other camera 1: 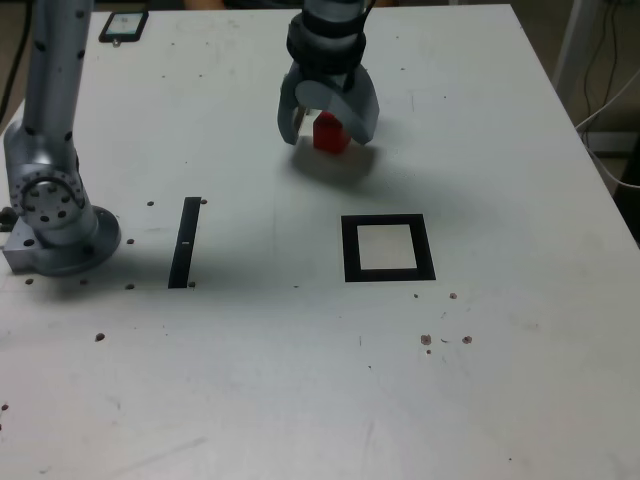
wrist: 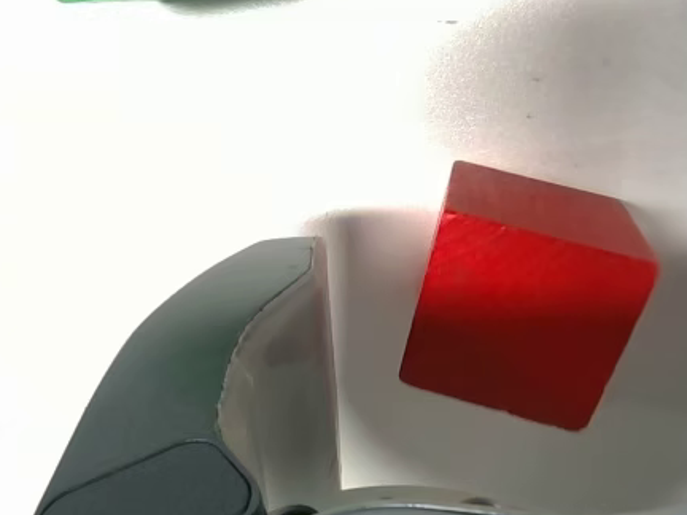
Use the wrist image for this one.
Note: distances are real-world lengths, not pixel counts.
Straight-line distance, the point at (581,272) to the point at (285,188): 8 cm.
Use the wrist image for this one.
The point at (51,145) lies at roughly 17 cm from the camera.
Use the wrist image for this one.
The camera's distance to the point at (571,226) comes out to 12 cm.
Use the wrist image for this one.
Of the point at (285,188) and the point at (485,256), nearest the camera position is the point at (485,256).
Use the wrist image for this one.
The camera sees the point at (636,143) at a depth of 14 cm.
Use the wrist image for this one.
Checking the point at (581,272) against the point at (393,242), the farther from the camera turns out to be the point at (393,242).
